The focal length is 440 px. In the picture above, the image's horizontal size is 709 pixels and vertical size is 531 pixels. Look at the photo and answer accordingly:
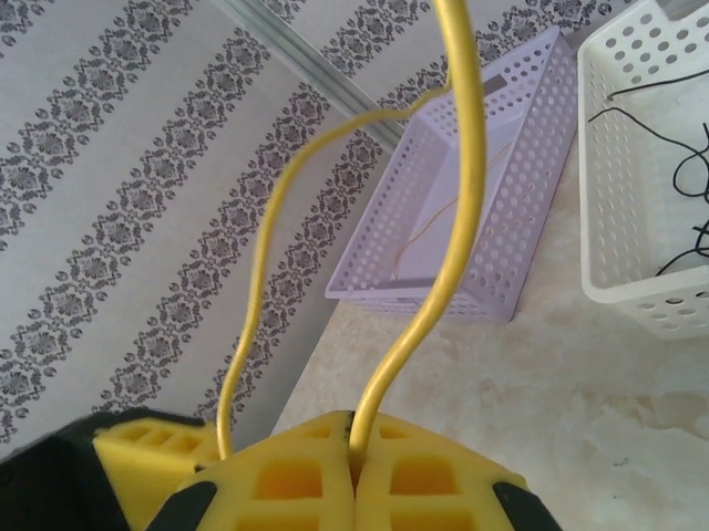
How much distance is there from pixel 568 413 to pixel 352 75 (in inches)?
26.07

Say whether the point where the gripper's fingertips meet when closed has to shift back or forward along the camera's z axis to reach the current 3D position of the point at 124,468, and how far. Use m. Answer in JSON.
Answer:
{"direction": "forward", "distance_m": 0.062}

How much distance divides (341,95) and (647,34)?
51.5cm

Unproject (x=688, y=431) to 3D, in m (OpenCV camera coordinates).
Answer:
(0.197, 0.096, 0.254)

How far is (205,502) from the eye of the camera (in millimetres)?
59

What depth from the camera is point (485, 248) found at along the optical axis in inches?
15.09

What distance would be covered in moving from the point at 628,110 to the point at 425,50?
332 millimetres

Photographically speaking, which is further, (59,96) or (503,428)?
(59,96)

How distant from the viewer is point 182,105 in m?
0.679

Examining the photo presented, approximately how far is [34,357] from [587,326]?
0.664m

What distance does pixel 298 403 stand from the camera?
0.649 metres

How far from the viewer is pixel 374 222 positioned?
62.2 centimetres

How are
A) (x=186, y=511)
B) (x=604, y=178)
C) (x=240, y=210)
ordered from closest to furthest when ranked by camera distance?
(x=186, y=511)
(x=604, y=178)
(x=240, y=210)

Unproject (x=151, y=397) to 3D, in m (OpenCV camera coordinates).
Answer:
(-0.305, 0.191, 0.648)

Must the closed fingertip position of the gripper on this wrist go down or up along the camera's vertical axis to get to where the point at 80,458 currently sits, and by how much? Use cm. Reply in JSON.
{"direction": "down", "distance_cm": 3.6}

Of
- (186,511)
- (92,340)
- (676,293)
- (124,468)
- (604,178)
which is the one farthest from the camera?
(92,340)

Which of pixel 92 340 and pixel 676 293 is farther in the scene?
pixel 92 340

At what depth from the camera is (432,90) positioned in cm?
71.9

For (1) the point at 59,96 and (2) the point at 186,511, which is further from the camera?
(1) the point at 59,96

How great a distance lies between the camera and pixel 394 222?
63.8 cm

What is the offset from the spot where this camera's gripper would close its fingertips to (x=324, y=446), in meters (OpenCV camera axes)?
(-0.006, -0.005, -0.019)

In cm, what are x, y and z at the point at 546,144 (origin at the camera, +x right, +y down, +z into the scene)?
(19.2, -12.6, 43.2)

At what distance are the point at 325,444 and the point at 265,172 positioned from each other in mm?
713

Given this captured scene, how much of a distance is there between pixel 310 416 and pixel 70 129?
524 millimetres

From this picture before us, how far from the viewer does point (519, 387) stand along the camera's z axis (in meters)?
0.363

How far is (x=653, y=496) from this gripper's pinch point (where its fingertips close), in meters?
0.254

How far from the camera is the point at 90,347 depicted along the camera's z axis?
0.612 m
